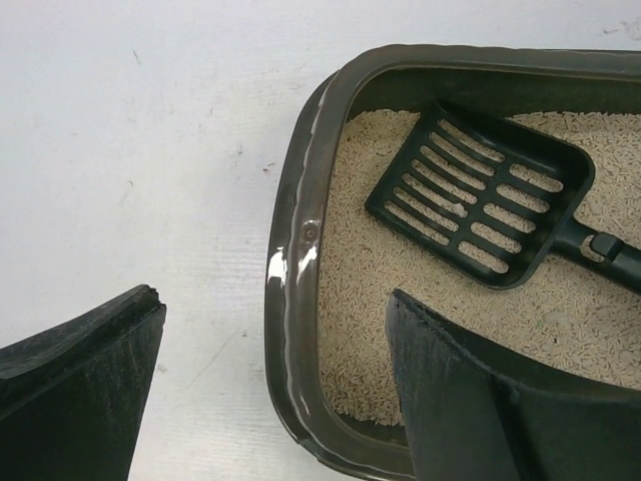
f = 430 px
The surface at x=333, y=108 lies at roughly 9.1 inches from the camera.
Looking through the camera, the surface at x=599, y=160 is about 12.1 inches away.
From the viewpoint of this photo, the surface at x=69, y=328 is 3.8 inches away.
The real-world distance between the surface at x=599, y=160 and the surface at x=227, y=121 is approximately 10.7 inches.
The surface at x=176, y=154 lies at a distance from the surface at x=92, y=53 of about 5.2 inches.
As far as I can tell, the surface at x=85, y=336 is 3.7 inches from the camera.
Measured from the camera, the surface at x=176, y=154 is 13.9 inches away.
